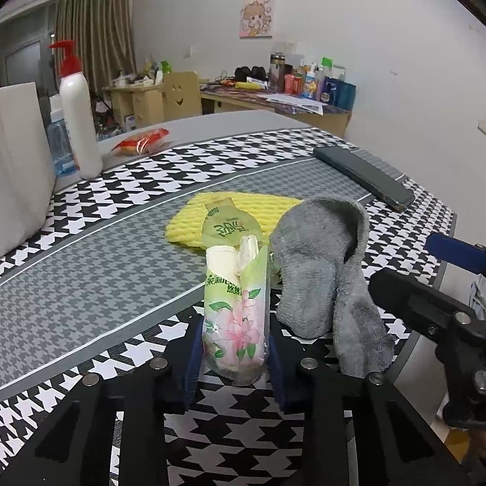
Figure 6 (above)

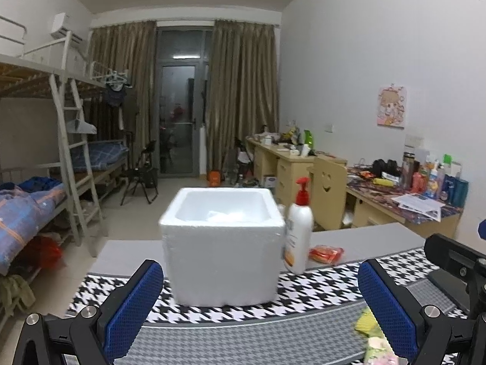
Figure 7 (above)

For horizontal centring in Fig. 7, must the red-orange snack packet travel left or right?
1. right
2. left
2.

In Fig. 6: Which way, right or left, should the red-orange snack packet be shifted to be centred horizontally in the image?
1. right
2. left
1.

